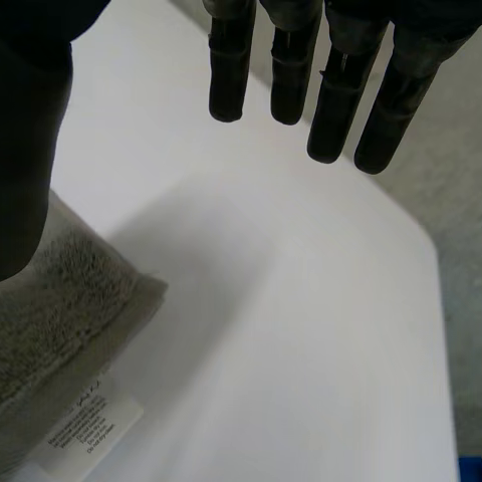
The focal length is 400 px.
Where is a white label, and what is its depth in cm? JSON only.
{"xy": [88, 427], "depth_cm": 18.4}
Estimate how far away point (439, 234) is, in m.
0.608
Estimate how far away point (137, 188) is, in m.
0.294
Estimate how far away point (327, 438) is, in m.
0.259
